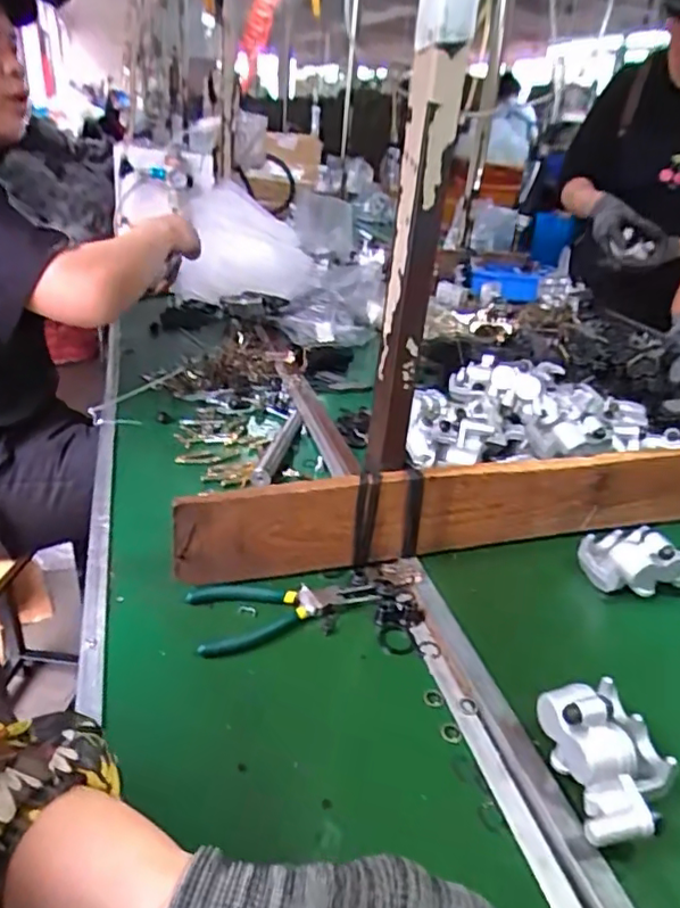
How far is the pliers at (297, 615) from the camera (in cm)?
55.3
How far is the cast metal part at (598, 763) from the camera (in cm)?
41.8
